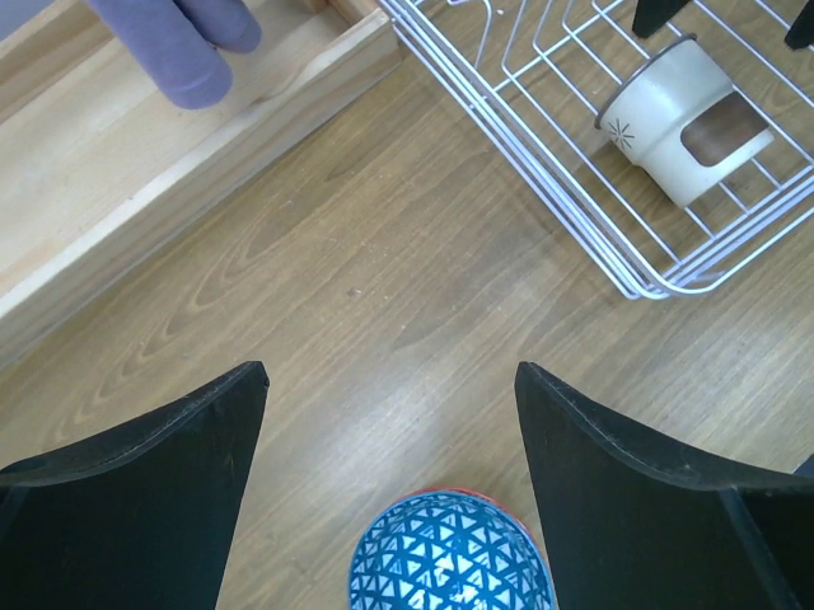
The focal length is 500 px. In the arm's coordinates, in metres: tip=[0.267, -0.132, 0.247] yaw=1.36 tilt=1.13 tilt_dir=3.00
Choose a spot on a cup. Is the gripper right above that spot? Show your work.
Cup: at (679, 120)
Where the gripper would land: (449, 412)
Error right in the picture ≈ 0.152 m
Error up in the picture ≈ 0.166 m
Picture right, in the arm's axes = (cos(yaw), sin(yaw)) = (cos(1.36), sin(1.36)) = (0.209, 0.978)
Picture up, in the arm's axes = (-sin(yaw), cos(yaw)) = (-0.978, 0.209)
Move = error right * picture right + error up * picture up = 0.152 * (0.209, 0.978) + 0.166 * (-0.978, 0.209) = (-0.131, 0.183) m
Goal = tip + move = (0.267, -0.132) + (-0.131, 0.183) = (0.136, 0.051) m
Length of the move = sqrt((-0.131)^2 + 0.183^2) = 0.225 m
Lined up (within 0.02 m)? 0.225 >= 0.02, so no
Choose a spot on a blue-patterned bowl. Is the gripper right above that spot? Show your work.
Blue-patterned bowl: at (445, 549)
Where the gripper would land: (449, 412)
Error right in the picture ≈ 0.002 m
Error up in the picture ≈ -0.080 m
Picture right, in the arm's axes = (cos(yaw), sin(yaw)) = (cos(1.36), sin(1.36)) = (0.209, 0.978)
Picture up, in the arm's axes = (-sin(yaw), cos(yaw)) = (-0.978, 0.209)
Move = error right * picture right + error up * picture up = 0.002 * (0.209, 0.978) + (-0.080) * (-0.978, 0.209) = (0.079, -0.015) m
Goal = tip + move = (0.267, -0.132) + (0.079, -0.015) = (0.346, -0.147) m
Length of the move = sqrt(0.079^2 + (-0.015)^2) = 0.080 m
Lined up (within 0.02 m)? 0.080 >= 0.02, so no
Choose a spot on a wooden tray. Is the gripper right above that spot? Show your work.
Wooden tray: at (108, 170)
Where the gripper would land: (449, 412)
Error right in the picture ≈ -0.308 m
Error up in the picture ≈ 0.222 m
Picture right, in the arm's axes = (cos(yaw), sin(yaw)) = (cos(1.36), sin(1.36)) = (0.209, 0.978)
Picture up, in the arm's axes = (-sin(yaw), cos(yaw)) = (-0.978, 0.209)
Move = error right * picture right + error up * picture up = -0.308 * (0.209, 0.978) + 0.222 * (-0.978, 0.209) = (-0.281, -0.255) m
Goal = tip + move = (0.267, -0.132) + (-0.281, -0.255) = (-0.014, -0.387) m
Length of the move = sqrt((-0.281)^2 + (-0.255)^2) = 0.379 m
Lined up (within 0.02 m)? 0.379 >= 0.02, so no
